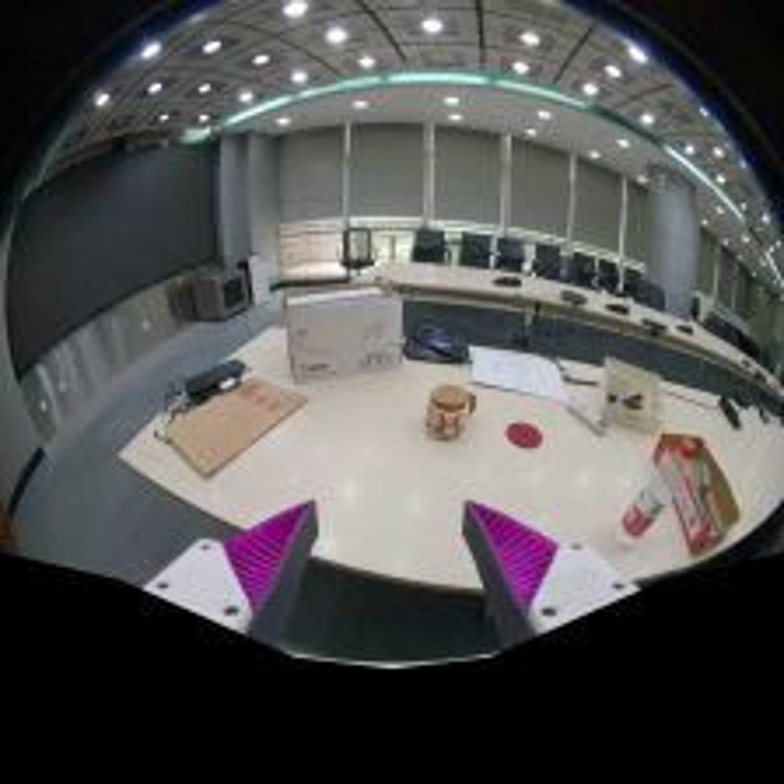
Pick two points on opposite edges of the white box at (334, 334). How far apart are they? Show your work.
Physical span ≈ 30.4 cm
Edge pixels: (290, 340), (401, 326)
Span in the image = √((401 - 290)² + (340 - 326)²) = 112 px
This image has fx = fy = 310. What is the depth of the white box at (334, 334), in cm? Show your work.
Depth = focal length × physical span / span in the image = 310 × 30.4 / 112 = 84.1 cm
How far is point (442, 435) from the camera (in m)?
0.636
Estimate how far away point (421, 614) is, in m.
0.989
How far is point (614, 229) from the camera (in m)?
4.171
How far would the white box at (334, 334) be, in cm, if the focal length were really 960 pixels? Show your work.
Depth = focal length × physical span / span in the image = 960 × 30.4 / 112 = 260.6 cm
